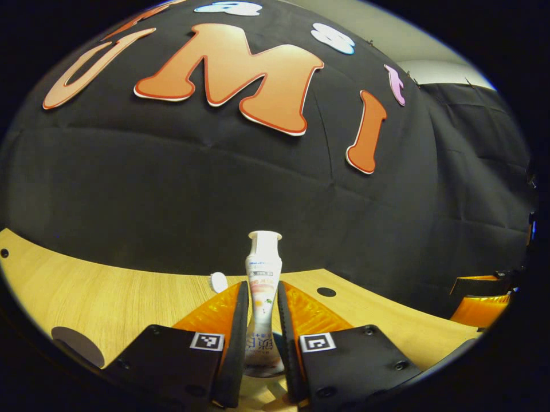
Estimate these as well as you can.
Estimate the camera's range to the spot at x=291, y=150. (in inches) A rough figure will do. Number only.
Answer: 16
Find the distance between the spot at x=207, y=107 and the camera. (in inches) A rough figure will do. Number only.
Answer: 11
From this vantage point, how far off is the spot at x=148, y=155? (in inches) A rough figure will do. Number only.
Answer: 10
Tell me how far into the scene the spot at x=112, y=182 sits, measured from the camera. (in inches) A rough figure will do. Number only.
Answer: 9
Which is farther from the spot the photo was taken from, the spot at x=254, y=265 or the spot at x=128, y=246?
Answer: spot at x=128, y=246
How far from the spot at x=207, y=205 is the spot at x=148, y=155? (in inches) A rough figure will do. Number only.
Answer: 6
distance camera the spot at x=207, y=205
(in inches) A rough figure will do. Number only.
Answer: 14
